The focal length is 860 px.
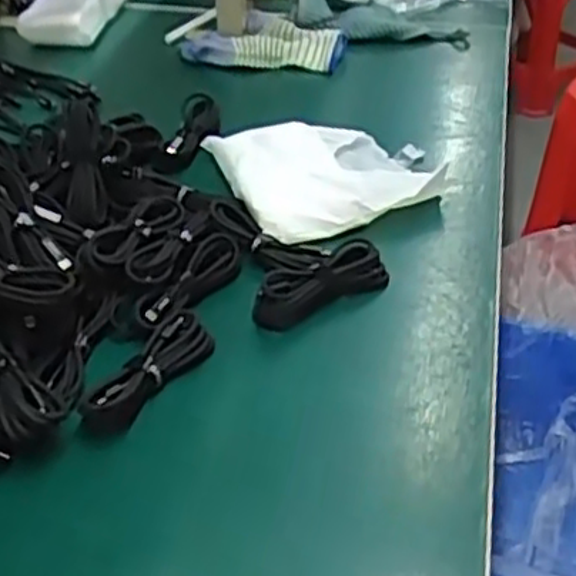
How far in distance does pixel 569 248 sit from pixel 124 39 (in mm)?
968

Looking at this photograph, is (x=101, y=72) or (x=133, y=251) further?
(x=101, y=72)

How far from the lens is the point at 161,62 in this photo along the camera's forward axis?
104.6 centimetres

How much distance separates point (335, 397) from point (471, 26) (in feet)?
2.37

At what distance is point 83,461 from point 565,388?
1173 mm

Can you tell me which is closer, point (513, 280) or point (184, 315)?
point (184, 315)

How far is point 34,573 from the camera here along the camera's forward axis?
0.46 metres

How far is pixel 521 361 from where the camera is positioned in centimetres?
151.0

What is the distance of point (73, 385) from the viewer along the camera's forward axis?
572 mm

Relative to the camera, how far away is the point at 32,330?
0.59m

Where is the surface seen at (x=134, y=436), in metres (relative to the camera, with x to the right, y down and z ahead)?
(-0.094, 0.092, 0.538)

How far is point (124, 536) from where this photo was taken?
1.568ft

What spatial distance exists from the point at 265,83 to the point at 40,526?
0.64 m

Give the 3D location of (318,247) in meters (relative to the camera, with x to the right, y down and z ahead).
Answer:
(0.025, -0.033, 0.691)

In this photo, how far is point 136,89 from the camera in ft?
3.51

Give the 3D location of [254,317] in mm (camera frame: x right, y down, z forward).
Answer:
(-24, 21, 626)

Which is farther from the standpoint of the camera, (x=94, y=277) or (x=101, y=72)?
(x=101, y=72)

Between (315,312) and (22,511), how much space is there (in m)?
0.24

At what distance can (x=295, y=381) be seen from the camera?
0.58 metres

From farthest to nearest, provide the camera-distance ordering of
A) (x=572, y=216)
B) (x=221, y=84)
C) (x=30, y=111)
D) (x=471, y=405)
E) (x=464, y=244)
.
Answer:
(x=572, y=216), (x=221, y=84), (x=30, y=111), (x=464, y=244), (x=471, y=405)

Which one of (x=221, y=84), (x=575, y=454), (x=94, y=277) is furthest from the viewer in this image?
(x=575, y=454)

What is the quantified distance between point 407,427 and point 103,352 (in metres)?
0.23

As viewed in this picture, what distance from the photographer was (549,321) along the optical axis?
1.51 metres
